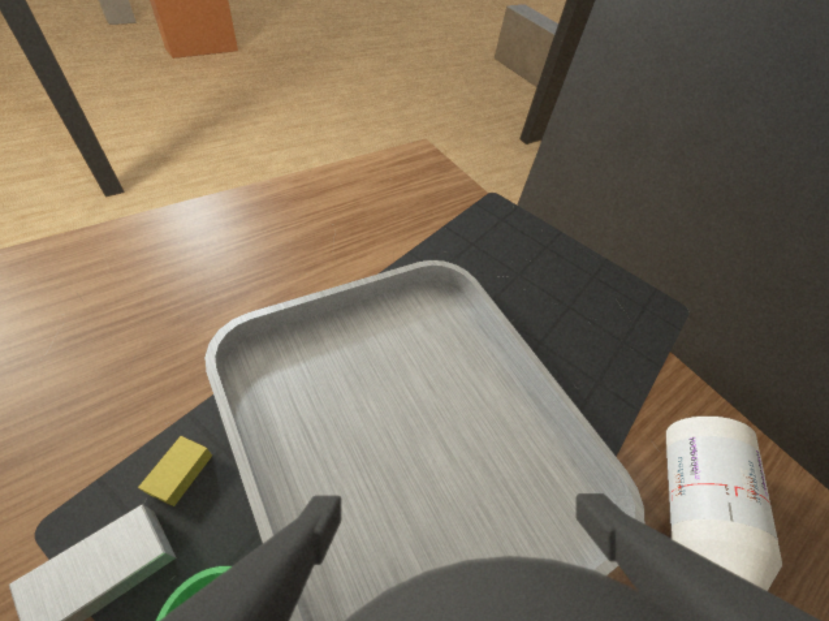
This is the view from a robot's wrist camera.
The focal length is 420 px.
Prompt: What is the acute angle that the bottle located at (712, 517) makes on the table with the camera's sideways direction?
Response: ~72 deg

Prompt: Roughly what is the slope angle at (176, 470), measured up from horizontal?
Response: ~0 deg

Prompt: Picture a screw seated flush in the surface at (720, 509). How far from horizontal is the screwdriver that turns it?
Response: ~54 deg

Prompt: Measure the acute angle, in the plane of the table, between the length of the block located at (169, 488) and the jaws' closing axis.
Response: ~68 deg

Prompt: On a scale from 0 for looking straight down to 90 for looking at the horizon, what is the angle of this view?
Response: ~39 deg

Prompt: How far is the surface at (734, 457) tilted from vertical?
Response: ~78 deg

